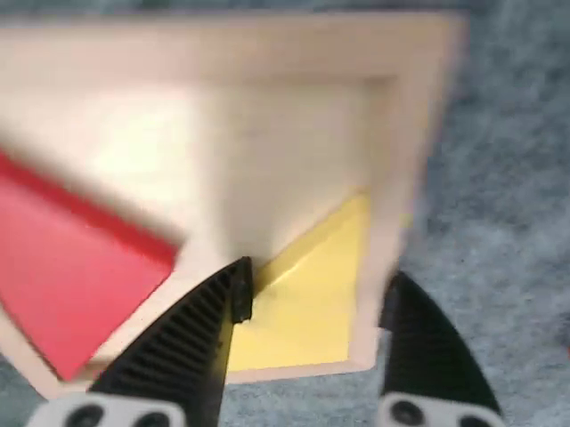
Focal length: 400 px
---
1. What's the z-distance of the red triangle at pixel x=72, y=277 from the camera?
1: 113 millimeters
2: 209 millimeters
1
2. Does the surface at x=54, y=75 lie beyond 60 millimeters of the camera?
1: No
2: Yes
2
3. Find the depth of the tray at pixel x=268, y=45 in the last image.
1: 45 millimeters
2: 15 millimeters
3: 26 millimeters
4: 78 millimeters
4
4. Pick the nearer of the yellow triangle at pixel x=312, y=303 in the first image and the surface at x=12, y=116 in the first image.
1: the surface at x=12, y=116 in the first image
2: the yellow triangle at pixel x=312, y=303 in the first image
1
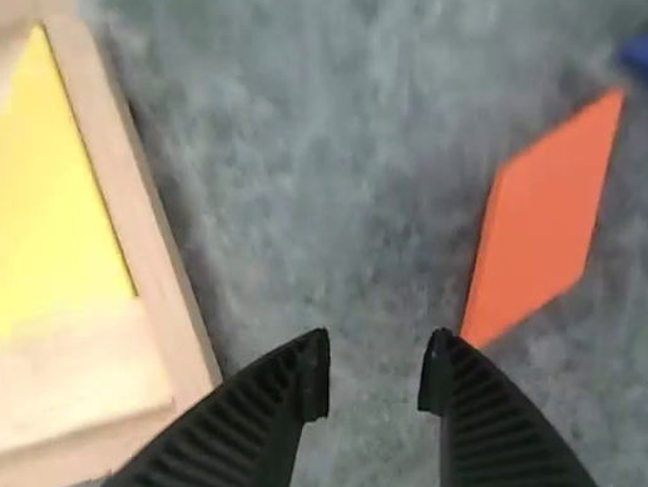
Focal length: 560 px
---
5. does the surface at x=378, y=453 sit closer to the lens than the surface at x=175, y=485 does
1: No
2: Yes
1
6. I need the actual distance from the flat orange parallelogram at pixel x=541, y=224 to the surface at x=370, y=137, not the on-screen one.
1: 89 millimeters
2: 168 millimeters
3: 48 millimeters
3
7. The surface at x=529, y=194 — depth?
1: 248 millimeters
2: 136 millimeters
2
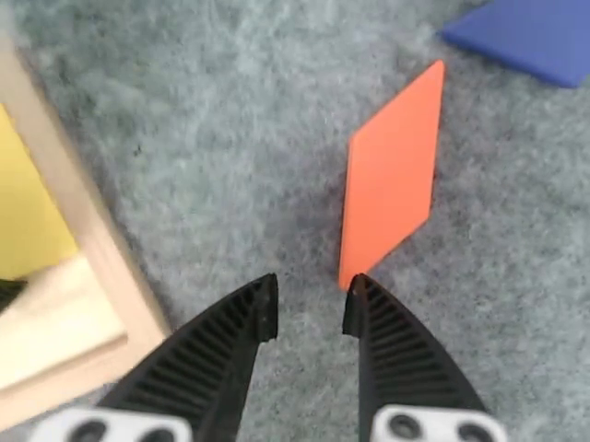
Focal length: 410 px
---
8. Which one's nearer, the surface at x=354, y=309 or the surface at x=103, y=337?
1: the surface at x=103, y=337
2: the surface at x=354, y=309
2
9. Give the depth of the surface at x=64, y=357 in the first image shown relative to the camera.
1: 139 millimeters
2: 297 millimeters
1
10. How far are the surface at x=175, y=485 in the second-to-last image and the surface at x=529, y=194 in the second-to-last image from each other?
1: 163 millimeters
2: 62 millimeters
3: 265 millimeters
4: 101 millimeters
4
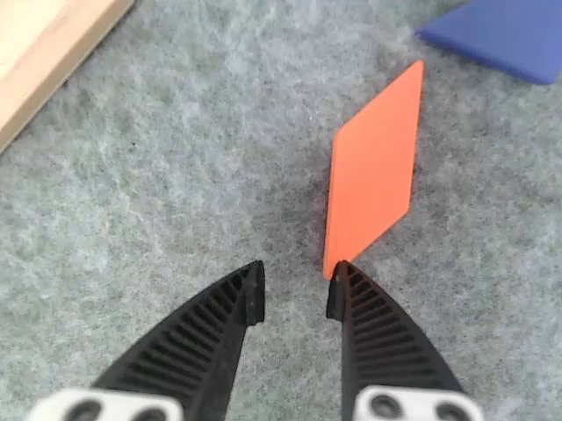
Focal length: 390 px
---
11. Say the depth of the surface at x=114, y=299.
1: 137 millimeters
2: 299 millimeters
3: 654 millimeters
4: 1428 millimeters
1
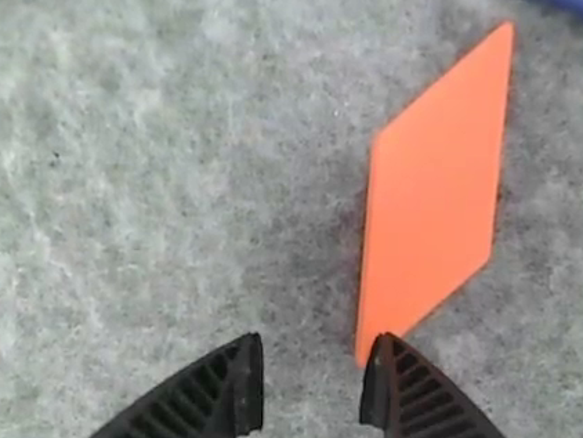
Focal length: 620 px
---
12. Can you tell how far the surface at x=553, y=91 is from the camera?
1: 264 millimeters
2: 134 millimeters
2
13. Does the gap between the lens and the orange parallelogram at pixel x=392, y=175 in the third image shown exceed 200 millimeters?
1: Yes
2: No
2
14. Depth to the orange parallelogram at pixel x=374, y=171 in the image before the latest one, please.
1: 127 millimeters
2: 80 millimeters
1
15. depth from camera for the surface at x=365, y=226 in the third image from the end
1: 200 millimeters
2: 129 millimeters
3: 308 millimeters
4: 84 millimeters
2
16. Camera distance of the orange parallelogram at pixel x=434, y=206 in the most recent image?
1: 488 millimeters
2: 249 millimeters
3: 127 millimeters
3
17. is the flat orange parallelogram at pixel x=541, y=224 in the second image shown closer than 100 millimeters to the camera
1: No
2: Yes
1
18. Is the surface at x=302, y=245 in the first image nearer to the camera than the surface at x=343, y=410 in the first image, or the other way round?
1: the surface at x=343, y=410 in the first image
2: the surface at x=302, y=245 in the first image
2
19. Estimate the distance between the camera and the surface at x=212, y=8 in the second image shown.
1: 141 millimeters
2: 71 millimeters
1
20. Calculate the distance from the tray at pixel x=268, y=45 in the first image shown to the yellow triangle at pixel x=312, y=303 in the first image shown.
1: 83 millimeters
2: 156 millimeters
1
